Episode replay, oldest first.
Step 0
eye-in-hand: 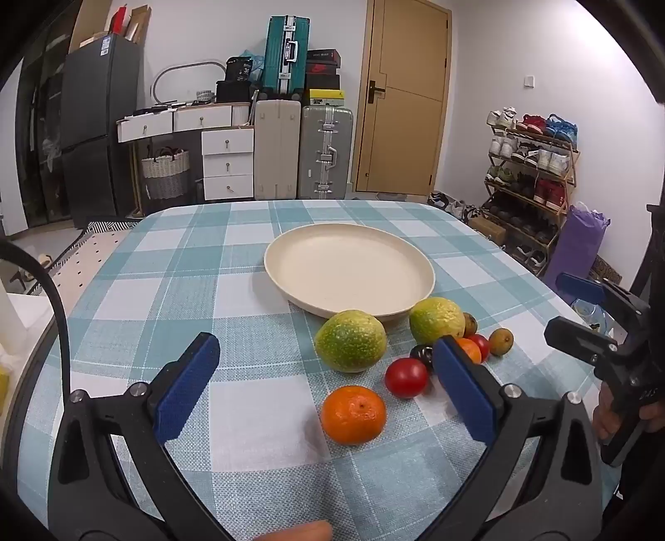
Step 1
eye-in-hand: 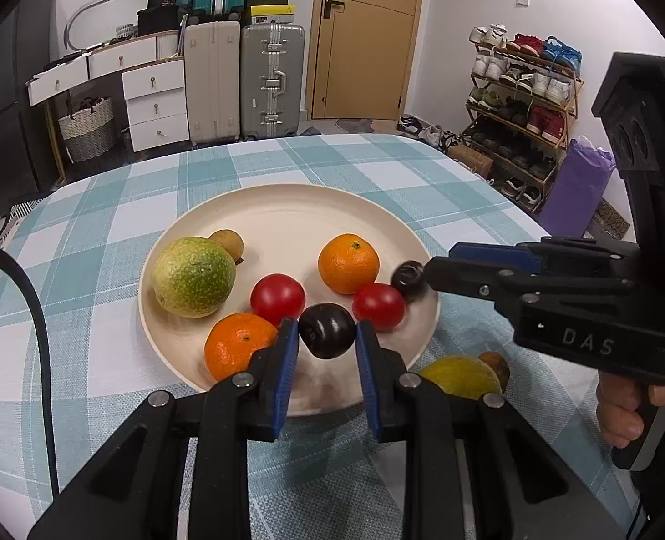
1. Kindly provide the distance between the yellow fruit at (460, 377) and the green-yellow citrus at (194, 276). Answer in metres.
Approximately 0.16m.
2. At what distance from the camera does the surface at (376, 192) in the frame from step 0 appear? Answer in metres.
Approximately 2.79m.
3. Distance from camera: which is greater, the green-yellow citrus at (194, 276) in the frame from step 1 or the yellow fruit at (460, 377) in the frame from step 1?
The green-yellow citrus.
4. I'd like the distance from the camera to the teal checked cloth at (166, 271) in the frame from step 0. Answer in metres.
Approximately 0.33m.
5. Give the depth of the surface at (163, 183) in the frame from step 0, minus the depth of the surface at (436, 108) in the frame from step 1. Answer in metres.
-0.61m.
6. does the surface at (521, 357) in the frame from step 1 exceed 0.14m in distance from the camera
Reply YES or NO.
YES.
